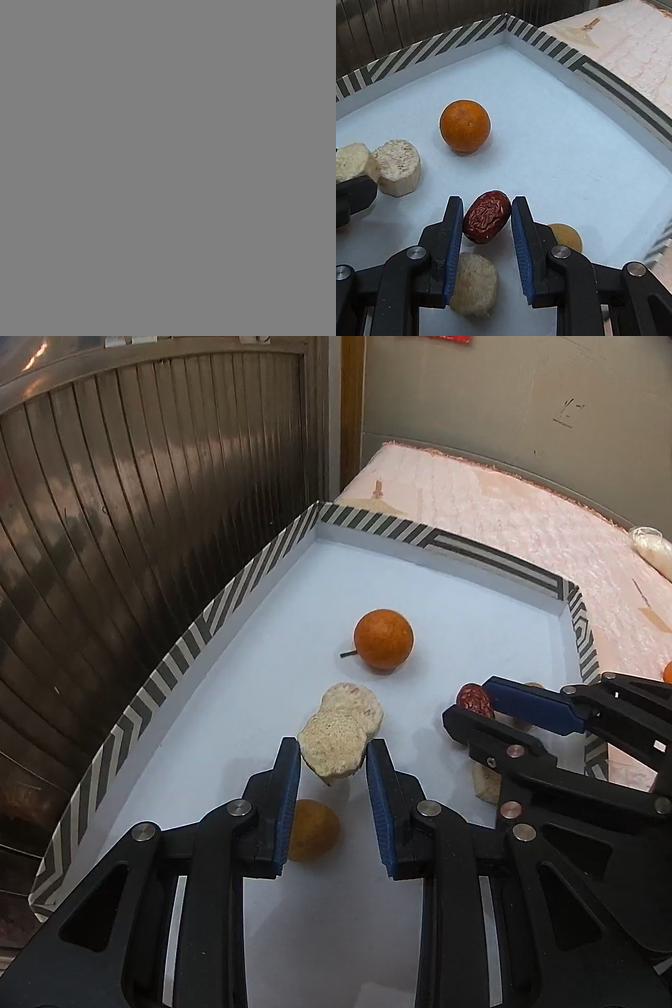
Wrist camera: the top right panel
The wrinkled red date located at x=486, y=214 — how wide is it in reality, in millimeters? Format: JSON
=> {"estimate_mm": 19}
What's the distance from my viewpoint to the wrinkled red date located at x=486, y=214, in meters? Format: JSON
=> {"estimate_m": 0.115}
